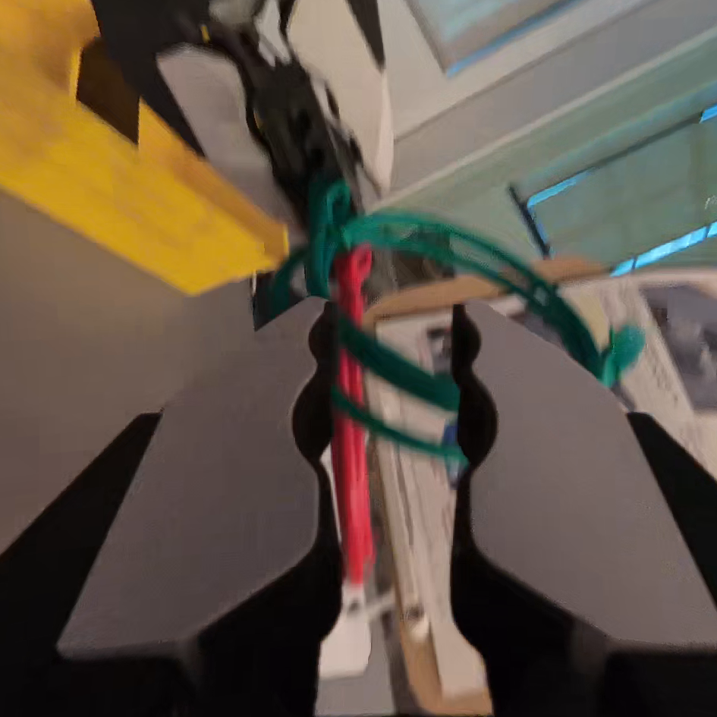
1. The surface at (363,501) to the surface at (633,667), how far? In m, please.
It's about 0.174 m.
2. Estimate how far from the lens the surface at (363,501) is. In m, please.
0.231 m from the camera.
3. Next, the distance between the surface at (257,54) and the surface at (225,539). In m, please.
Estimated: 0.268 m.
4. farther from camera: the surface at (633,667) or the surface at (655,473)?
That's the surface at (655,473).
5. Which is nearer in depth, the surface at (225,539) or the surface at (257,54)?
Should be the surface at (225,539).
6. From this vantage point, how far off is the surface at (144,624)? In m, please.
It's about 0.068 m away.
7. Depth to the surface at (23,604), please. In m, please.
Estimated at 0.071 m.
